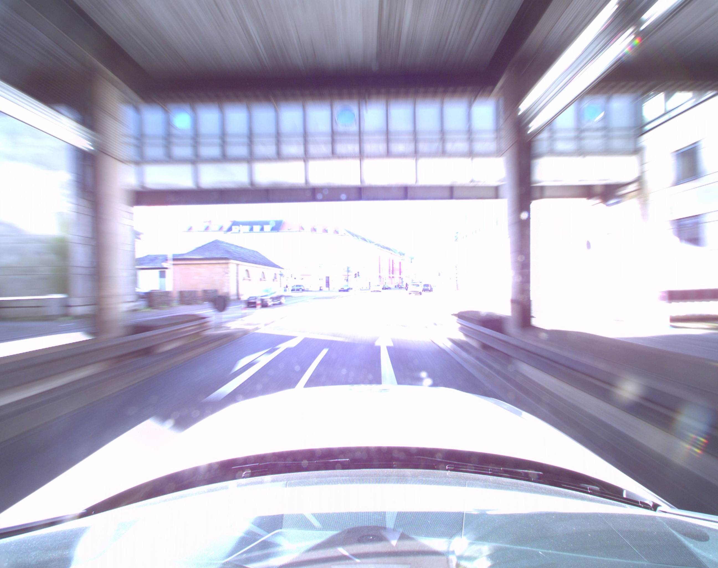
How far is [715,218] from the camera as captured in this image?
9159 millimetres

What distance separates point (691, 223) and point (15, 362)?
2042 centimetres

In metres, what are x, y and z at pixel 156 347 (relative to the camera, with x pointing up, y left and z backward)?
(-1.35, 4.36, -5.65)

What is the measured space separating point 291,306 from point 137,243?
9.07m

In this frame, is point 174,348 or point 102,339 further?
point 174,348

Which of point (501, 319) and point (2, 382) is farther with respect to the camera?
point (501, 319)

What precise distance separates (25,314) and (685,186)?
87.1 ft

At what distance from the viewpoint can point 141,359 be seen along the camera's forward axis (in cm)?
513

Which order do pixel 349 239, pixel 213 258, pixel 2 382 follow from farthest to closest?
pixel 349 239 > pixel 213 258 > pixel 2 382

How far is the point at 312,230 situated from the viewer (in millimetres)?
71919

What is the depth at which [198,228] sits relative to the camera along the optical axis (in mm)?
69497

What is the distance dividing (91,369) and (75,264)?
10848 millimetres

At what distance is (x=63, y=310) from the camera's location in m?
11.2

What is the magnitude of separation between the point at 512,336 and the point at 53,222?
1718cm

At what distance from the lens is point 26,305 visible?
1120cm

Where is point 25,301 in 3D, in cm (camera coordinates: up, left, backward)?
(-77, 1415, -1123)

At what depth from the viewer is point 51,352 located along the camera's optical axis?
12.1 ft

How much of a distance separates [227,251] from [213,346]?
21.2 m

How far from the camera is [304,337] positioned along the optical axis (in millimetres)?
7671

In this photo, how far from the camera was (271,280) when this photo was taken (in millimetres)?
33790

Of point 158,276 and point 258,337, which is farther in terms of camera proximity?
point 158,276

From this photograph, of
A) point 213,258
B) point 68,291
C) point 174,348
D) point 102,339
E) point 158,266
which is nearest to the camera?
point 102,339

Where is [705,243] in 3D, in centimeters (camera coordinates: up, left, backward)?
(133, -1202, -944)
